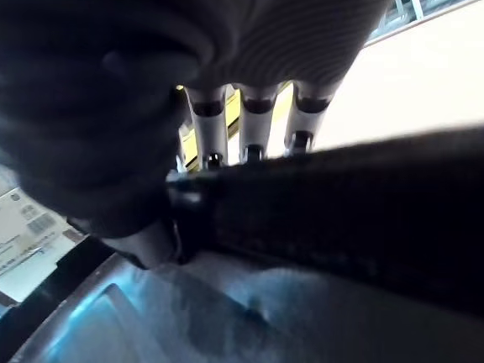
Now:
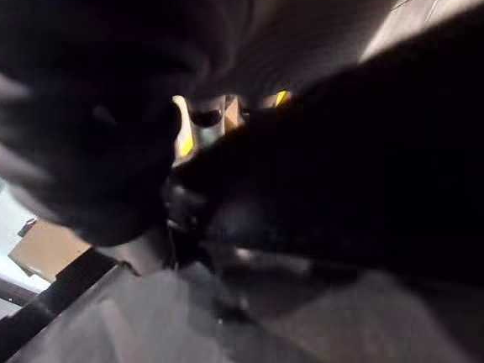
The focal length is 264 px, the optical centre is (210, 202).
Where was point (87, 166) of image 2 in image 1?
on the gripper
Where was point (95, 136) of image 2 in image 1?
on the gripper
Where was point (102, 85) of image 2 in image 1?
on the gripper
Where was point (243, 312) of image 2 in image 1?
moved
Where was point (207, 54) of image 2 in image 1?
on the gripper
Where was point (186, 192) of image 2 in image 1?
on the gripper
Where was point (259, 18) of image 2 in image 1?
on the gripper
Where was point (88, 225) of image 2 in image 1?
on the gripper
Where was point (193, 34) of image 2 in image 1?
on the gripper
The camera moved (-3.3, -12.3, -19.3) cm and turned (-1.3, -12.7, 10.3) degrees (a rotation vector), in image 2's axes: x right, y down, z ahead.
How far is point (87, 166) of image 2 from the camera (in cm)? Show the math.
In image 1: it moves with the camera, so can't triangulate
Depth by eye: about 5.8 cm
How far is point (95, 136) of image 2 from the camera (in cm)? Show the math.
In image 1: it moves with the camera, so can't triangulate
Depth by eye: about 5.5 cm
